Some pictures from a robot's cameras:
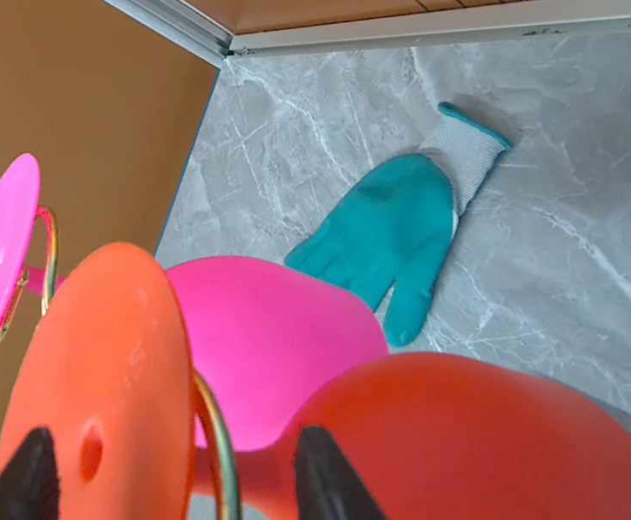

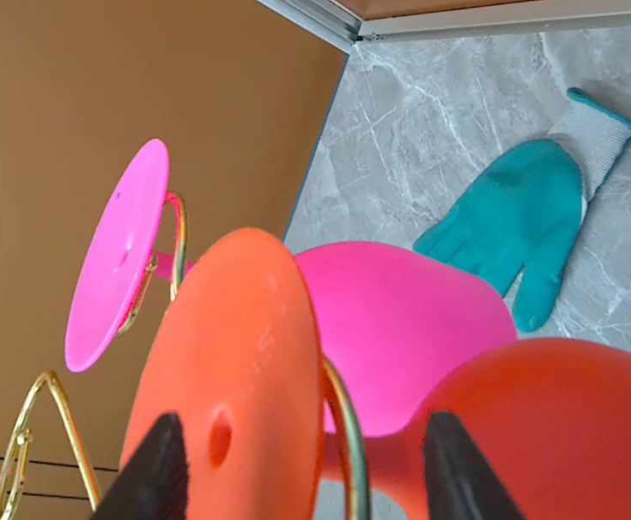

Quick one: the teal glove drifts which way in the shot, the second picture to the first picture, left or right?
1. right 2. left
2.
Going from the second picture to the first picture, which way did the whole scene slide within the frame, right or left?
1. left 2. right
1.
